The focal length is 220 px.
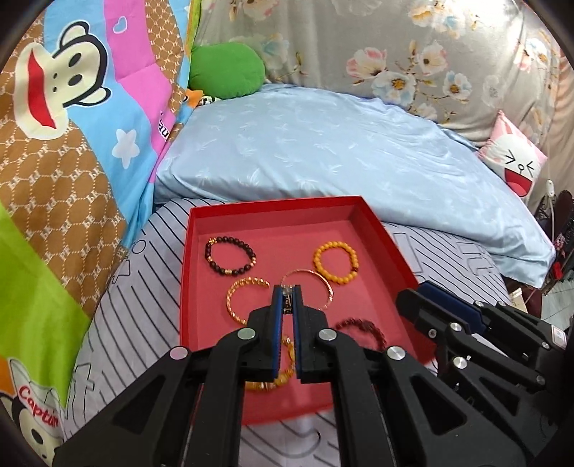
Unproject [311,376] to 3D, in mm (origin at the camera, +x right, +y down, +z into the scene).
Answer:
(9, 50, 66)

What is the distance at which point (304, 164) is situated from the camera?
15.01 inches

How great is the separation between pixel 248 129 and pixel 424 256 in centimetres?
45.2

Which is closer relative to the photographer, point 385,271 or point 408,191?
point 385,271

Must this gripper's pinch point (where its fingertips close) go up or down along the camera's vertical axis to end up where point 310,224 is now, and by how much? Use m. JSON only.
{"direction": "up", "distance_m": 0.048}

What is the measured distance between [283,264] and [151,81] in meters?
0.43

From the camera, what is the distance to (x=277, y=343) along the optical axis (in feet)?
0.25

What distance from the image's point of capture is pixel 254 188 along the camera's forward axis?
0.33 m

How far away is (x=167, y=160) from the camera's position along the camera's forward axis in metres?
0.36

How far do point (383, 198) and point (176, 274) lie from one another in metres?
0.33

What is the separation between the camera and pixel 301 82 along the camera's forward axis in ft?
2.79

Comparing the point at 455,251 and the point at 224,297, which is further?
the point at 455,251

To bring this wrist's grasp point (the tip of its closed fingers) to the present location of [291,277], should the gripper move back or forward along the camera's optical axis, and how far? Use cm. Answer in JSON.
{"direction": "forward", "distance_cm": 12.9}

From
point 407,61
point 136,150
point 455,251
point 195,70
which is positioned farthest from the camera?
point 407,61

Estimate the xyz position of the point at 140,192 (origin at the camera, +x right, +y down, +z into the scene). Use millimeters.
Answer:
(-237, -68, 296)

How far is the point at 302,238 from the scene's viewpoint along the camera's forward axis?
303mm

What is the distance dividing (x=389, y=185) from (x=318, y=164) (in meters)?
0.14

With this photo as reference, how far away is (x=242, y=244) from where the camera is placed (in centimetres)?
28.1

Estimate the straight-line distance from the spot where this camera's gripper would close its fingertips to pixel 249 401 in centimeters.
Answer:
12.6

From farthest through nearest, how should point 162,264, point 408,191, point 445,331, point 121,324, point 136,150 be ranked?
point 408,191
point 136,150
point 162,264
point 121,324
point 445,331

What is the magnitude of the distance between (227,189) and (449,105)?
1.15 metres

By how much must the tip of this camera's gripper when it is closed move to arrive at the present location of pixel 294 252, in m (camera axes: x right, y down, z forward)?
(0.010, -0.011, 0.156)

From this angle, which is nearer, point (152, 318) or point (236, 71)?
point (152, 318)

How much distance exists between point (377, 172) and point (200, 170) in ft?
1.09

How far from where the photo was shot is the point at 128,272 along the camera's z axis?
234 mm

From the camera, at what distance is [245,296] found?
0.24 m

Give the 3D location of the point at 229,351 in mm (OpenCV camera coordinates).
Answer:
(-20, 42, 68)
